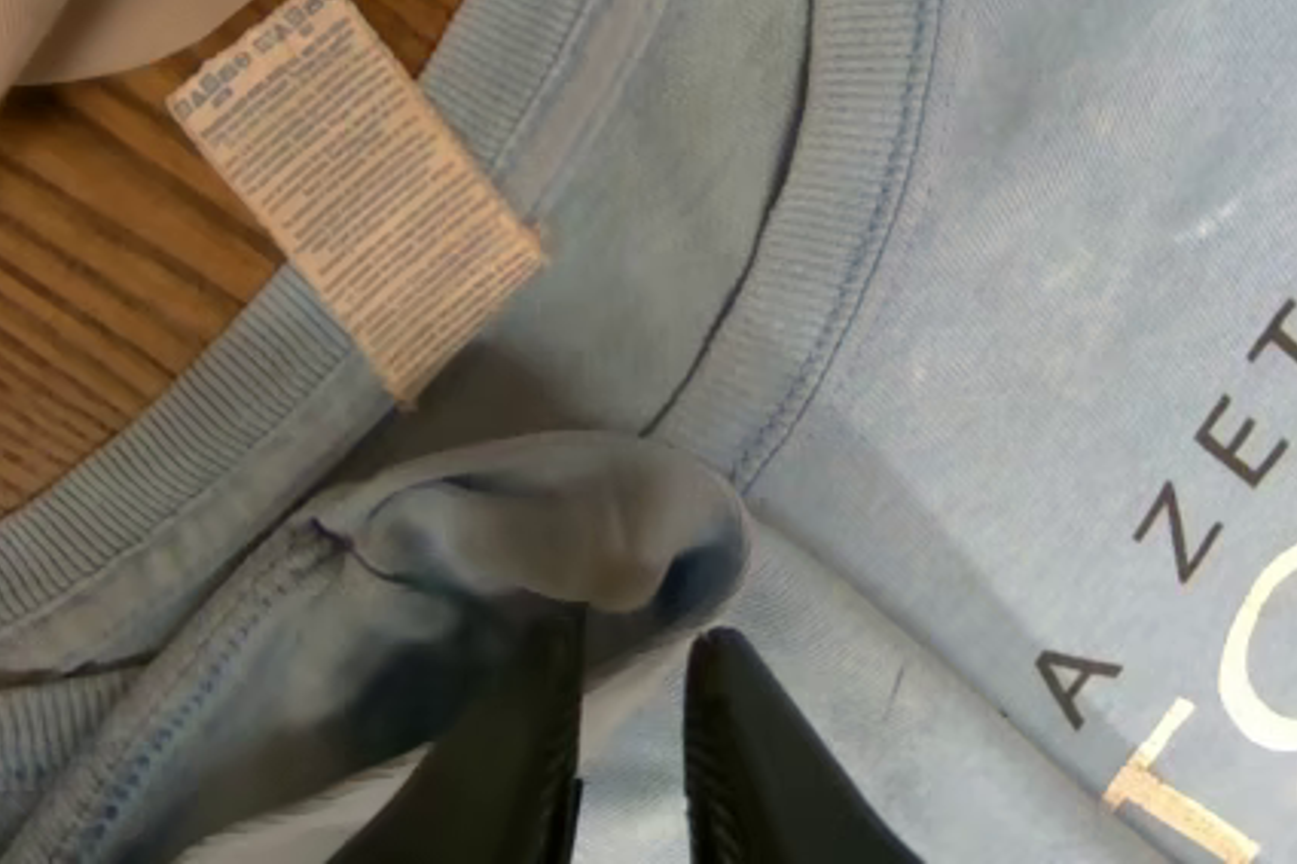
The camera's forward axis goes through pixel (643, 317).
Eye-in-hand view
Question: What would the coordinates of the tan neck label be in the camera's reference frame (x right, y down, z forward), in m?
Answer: [-0.043, -0.026, 0.128]

